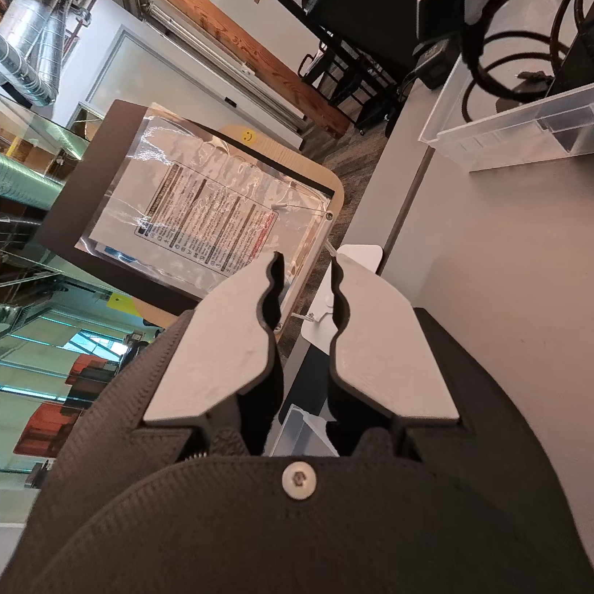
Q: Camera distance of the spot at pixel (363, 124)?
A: Roughly 2.38m.
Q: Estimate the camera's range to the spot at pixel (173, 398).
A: Roughly 0.07m.
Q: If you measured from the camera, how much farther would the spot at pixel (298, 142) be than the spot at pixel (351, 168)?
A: Roughly 1.58m.
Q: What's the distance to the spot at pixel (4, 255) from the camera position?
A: Roughly 4.98m.
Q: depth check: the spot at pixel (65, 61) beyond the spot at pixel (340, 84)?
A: Yep.
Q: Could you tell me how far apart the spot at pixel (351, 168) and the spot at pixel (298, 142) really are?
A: Roughly 1.98m.
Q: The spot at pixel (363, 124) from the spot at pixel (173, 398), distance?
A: Roughly 2.83m.
